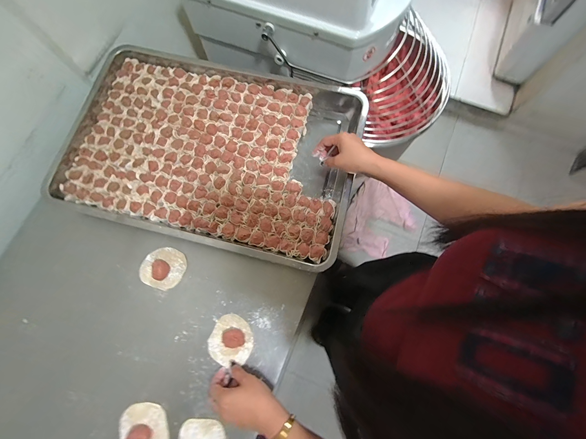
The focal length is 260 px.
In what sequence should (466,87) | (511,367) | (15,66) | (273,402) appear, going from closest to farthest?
(511,367) < (273,402) < (15,66) < (466,87)

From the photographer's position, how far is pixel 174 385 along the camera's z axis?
46.8 centimetres

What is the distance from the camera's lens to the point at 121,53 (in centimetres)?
59.3

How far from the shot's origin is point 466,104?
140.6cm

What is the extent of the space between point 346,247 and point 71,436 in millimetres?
1109

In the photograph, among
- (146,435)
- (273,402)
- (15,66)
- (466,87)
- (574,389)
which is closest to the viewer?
(574,389)

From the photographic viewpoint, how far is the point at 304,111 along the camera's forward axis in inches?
21.93

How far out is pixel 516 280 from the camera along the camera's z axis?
168mm

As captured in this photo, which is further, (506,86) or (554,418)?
(506,86)

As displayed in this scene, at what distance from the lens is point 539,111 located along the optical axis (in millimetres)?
1334

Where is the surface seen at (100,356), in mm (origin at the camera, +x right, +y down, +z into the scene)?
(-355, 253, 480)

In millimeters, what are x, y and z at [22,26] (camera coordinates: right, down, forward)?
(-481, -343, 465)

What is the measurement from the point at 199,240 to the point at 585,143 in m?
1.93

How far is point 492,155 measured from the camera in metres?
1.55

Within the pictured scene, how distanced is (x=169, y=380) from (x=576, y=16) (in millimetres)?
2027

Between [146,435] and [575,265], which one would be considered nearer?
[575,265]

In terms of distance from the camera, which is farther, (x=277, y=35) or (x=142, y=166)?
(x=277, y=35)

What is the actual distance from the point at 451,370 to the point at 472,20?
6.620 ft

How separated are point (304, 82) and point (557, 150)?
1644mm

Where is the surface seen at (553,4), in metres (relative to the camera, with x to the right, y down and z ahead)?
(1.080, -0.892, 1.081)

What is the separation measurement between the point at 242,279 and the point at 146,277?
186mm

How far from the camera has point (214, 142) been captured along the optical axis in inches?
21.57

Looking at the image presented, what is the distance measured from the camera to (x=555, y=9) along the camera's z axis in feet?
3.64
